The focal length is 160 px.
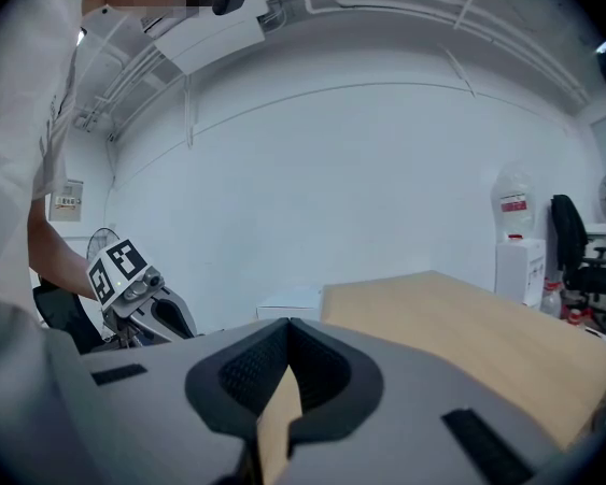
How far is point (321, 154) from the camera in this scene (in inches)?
38.88

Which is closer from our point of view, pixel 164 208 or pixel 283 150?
pixel 283 150

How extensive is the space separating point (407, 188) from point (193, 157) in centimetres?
168.3

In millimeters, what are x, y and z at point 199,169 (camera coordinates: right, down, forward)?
(-857, -612, 1138)

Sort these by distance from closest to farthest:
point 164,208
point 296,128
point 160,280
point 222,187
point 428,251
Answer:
point 160,280 → point 428,251 → point 296,128 → point 222,187 → point 164,208

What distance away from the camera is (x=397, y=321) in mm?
458

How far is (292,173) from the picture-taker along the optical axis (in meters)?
1.022

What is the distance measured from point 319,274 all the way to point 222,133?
4.406 feet

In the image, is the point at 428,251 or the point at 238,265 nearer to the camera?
the point at 428,251

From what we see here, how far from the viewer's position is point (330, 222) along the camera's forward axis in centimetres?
99.6

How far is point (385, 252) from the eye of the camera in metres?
0.946

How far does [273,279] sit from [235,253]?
338 mm

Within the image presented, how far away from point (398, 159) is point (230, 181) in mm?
1173

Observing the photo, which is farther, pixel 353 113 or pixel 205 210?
pixel 205 210

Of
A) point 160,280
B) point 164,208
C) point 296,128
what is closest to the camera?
point 160,280

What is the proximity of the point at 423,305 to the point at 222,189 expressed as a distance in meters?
1.363

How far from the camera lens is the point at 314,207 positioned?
1008 millimetres

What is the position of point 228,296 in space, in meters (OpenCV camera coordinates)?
(-0.557, 0.410, 1.127)

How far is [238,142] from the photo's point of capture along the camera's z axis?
3.531ft

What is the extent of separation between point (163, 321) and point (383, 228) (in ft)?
3.462

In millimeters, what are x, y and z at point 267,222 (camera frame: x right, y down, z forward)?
(-236, -137, 1059)

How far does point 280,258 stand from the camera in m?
1.053

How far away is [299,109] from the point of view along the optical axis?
99.5 cm
